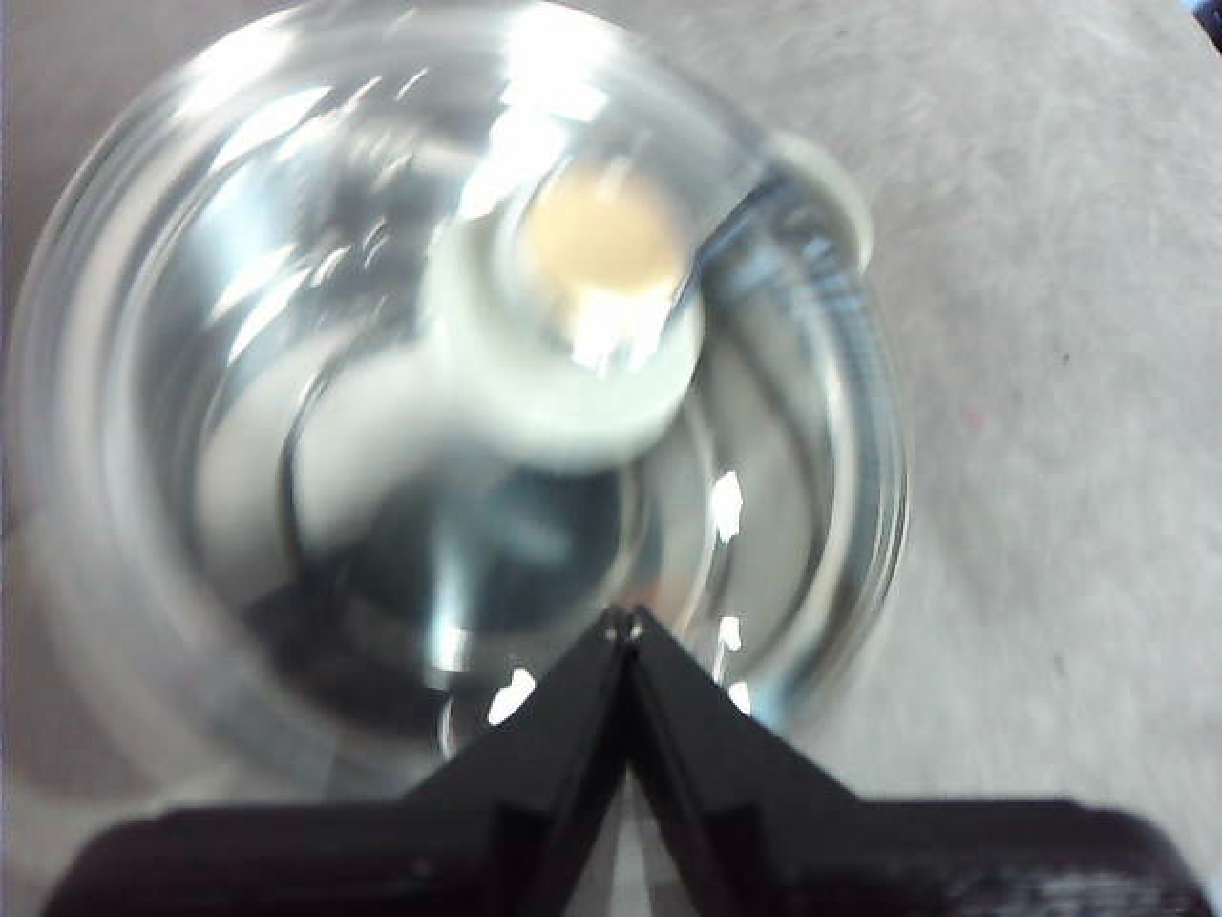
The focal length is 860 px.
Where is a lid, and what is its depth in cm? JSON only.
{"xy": [277, 472], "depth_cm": 28.5}
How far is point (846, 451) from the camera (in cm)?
28.0
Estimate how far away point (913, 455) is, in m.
0.46
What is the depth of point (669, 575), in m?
0.33
